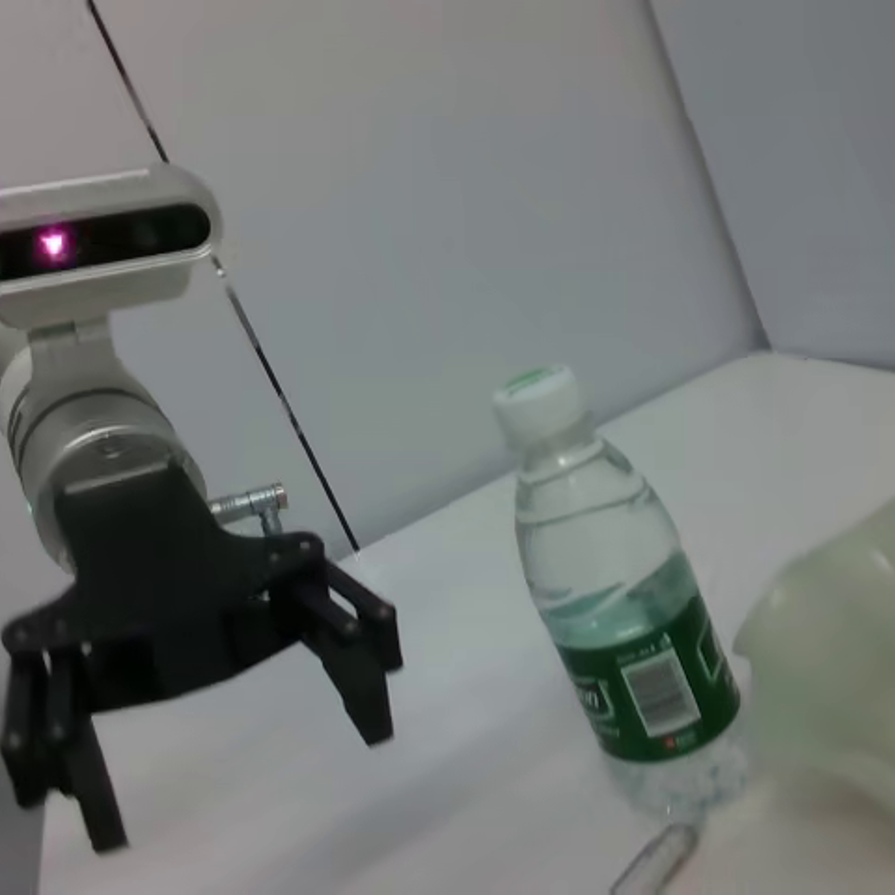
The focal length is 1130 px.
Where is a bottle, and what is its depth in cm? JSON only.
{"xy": [608, 573], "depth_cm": 40.0}
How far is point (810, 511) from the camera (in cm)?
61.3
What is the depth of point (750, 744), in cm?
44.8
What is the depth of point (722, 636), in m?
0.534
